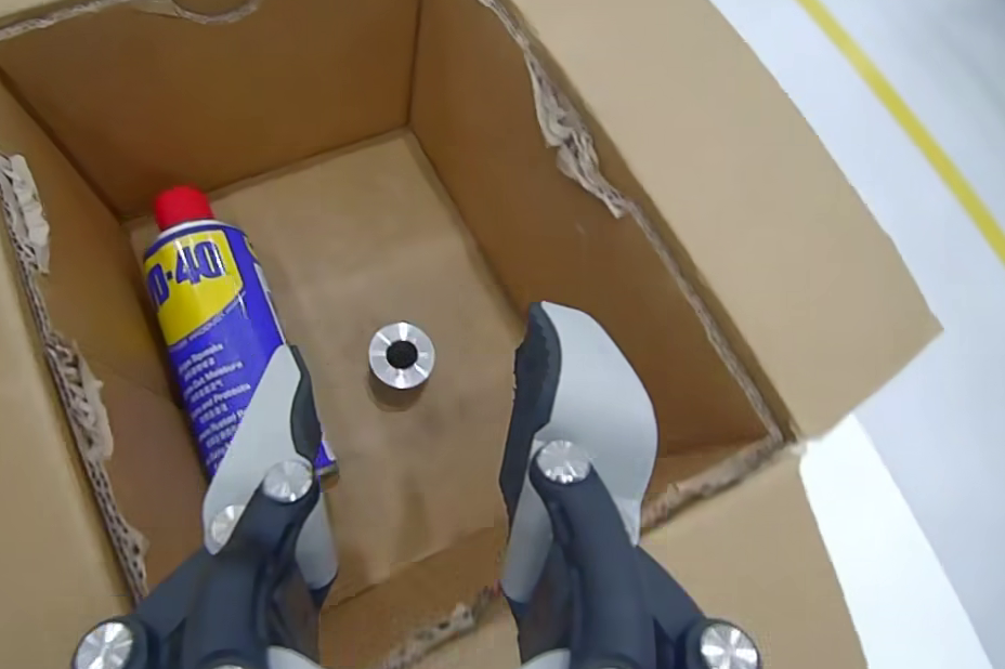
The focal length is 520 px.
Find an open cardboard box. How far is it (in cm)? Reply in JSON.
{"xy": [655, 83], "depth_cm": 23.7}
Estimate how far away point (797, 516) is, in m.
0.188
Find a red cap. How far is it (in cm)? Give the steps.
Position in the image: (182, 207)
Opposite edges: (153, 212), (208, 199)
Apparent span = sqrt((208 - 153)**2 + (212 - 199)**2) = 57 px
Actual span ~ 3.2 cm
Depth = focal length * actual span / apparent span = 520 * 3.2 / 57 = 29.2 cm
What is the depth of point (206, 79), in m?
0.279
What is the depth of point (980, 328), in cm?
121.6
